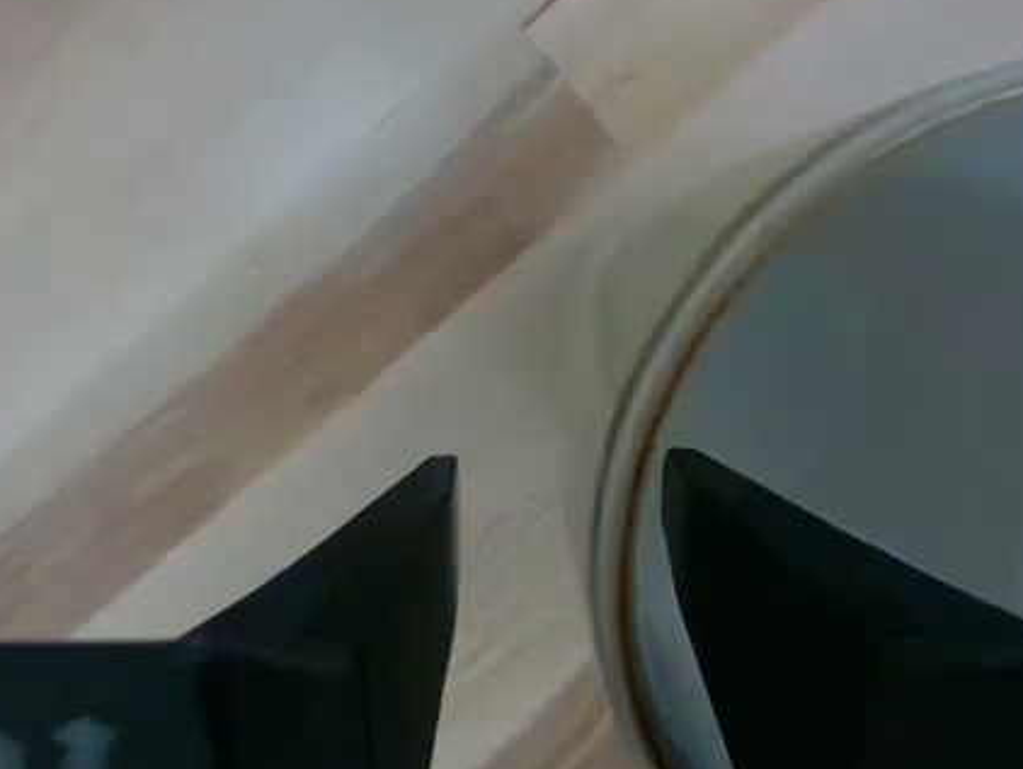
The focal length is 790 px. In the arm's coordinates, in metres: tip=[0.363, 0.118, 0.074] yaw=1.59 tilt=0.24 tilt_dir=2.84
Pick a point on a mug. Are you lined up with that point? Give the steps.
Mug: pixel (915, 391)
Going straight down, the gripper lands at: (502, 389)
Gap right in the image ~ 0.097 m
Gap up in the image ~ 0.000 m
Image right, in the arm's axes = (cos(yaw), sin(yaw)) = (cos(1.59), sin(1.59)) = (-0.019, 1.000)
Image up, in the arm's axes = (-sin(yaw), cos(yaw)) = (-1.000, -0.019)
Move = gap right * image right + gap up * image up = 0.097 * (-0.019, 1.000) + 0.000 * (-1.000, -0.019) = (-0.002, 0.097) m
New position = tip + move = (0.363, 0.118) + (-0.002, 0.097) = (0.361, 0.215) m
Length of the move = sqrt((-0.002)**2 + 0.097**2) = 0.097 m
Lined up (within 0.02 m)? 0.097 >= 0.02, so no
